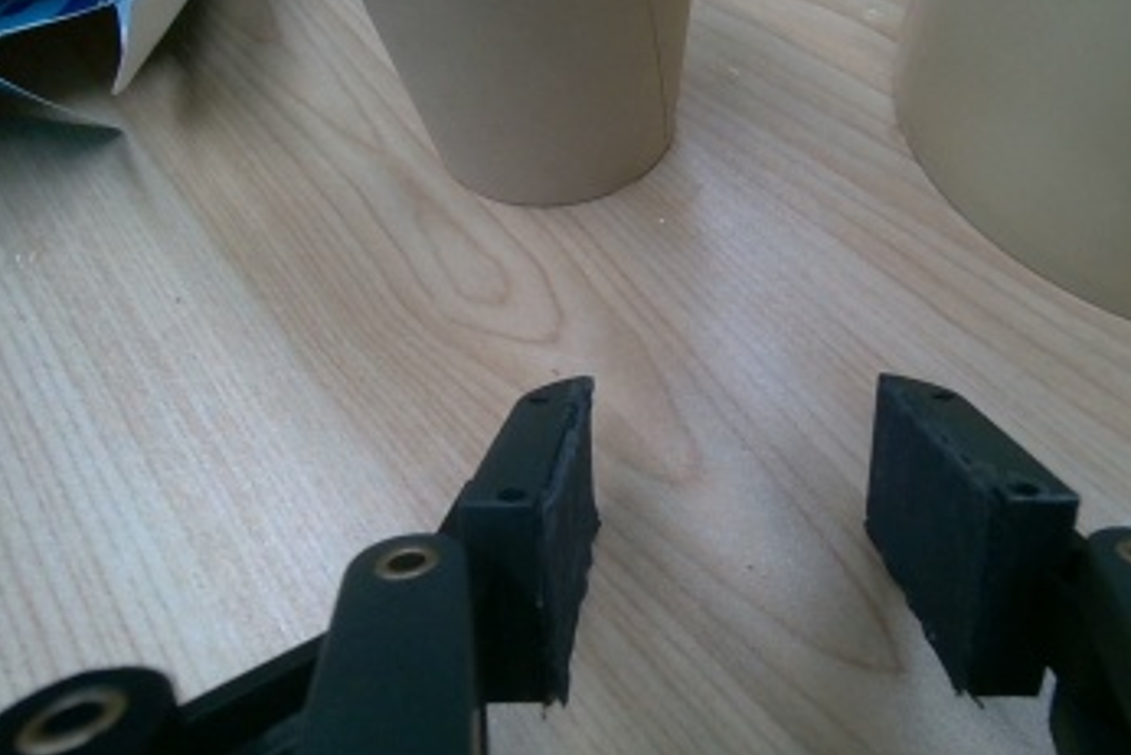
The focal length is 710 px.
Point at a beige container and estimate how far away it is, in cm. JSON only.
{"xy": [540, 70], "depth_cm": 11.7}
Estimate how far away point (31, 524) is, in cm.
10.9
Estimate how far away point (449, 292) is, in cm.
13.3
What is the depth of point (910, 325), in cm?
12.9
